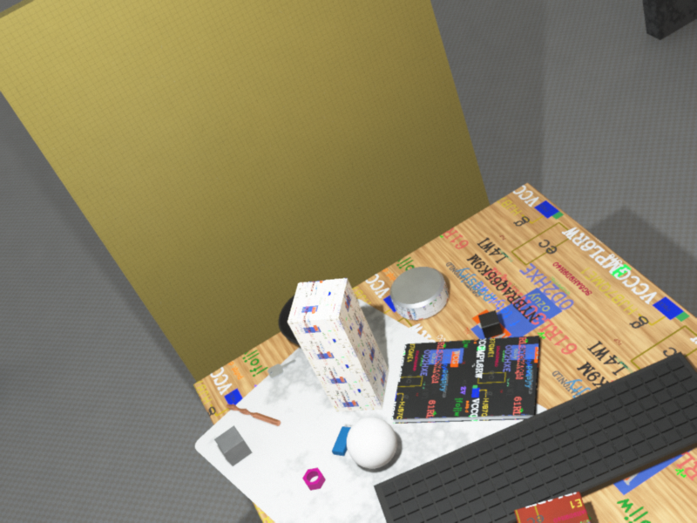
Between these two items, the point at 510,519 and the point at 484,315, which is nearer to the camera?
the point at 510,519

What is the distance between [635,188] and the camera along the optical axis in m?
2.547

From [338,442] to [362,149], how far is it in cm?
56.5

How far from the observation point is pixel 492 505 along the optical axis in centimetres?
117.2

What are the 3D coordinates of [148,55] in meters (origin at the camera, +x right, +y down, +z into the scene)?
(-0.293, -0.302, 1.417)

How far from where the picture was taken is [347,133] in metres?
1.643

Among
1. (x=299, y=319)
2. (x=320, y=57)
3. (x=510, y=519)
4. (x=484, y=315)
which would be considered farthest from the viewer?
(x=320, y=57)

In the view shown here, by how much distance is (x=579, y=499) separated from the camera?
112.0cm

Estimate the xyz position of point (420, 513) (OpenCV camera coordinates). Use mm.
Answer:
(89, 312, 1195)

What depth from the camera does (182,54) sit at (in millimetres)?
1439

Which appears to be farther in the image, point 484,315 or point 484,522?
point 484,315

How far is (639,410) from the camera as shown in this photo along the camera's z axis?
1.200m

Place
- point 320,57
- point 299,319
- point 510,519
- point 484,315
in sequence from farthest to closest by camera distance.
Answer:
1. point 320,57
2. point 484,315
3. point 299,319
4. point 510,519

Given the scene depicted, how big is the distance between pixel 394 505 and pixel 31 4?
820 mm

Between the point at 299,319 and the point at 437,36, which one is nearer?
the point at 299,319

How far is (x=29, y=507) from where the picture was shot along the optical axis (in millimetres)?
2425

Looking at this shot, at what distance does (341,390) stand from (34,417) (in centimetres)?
159.2

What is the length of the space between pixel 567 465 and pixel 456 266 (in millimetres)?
420

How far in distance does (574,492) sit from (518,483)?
6.8 centimetres

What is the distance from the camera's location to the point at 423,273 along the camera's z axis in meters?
1.467

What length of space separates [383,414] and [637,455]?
35.1cm

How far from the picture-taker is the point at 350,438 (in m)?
1.258

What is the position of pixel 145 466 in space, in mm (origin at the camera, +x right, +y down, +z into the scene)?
(-503, 510, 2399)
